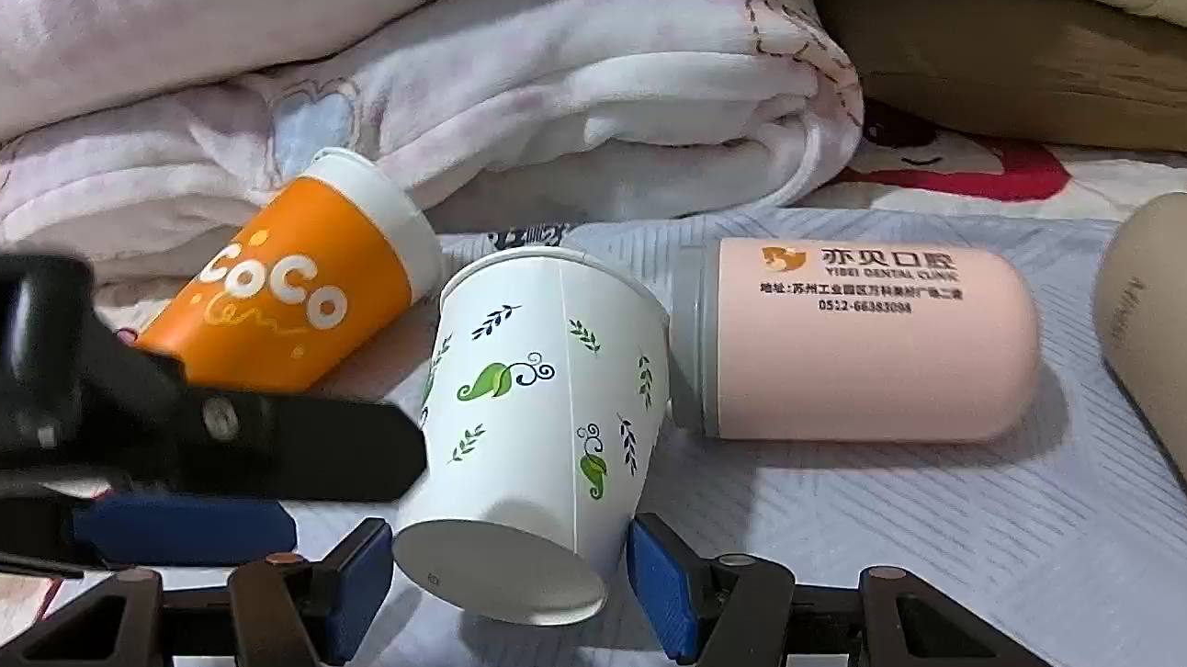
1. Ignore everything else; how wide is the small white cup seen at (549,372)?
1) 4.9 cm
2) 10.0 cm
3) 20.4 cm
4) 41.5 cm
1
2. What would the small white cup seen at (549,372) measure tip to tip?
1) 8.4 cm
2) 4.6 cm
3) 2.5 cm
1
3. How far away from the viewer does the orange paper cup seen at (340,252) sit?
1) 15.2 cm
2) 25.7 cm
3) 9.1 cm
2
